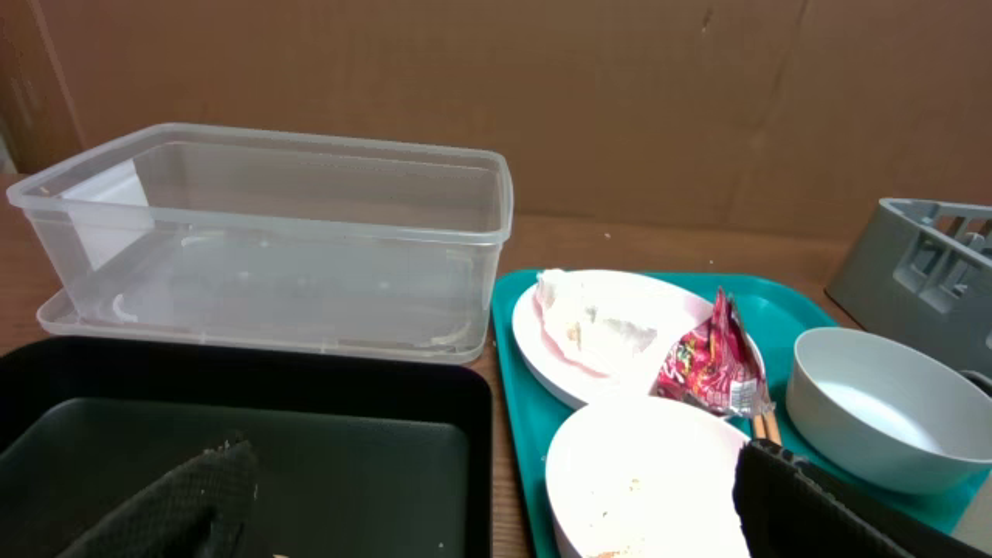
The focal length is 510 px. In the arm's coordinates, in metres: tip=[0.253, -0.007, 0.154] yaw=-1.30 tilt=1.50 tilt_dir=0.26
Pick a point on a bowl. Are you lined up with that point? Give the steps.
Bowl: at (890, 413)
Where the gripper would land, going straight down: below the image
Error right in the image ≈ 0.301 m
Error up in the image ≈ 0.196 m
Image right, in the arm's axes = (cos(yaw), sin(yaw)) = (cos(-1.30), sin(-1.30)) = (0.267, -0.964)
Image up, in the arm's axes = (-sin(yaw), cos(yaw)) = (0.964, 0.267)
Move = error right · image right + error up · image up = 0.301 · (0.267, -0.964) + 0.196 · (0.964, 0.267) = (0.269, -0.238) m
New position = tip + move = (0.253, -0.007) + (0.269, -0.238) = (0.522, -0.245) m
Distance to move = √(0.269² + (-0.238)²) = 0.359 m
Lined up (within 0.02 m)? 0.359 ≥ 0.02, so no
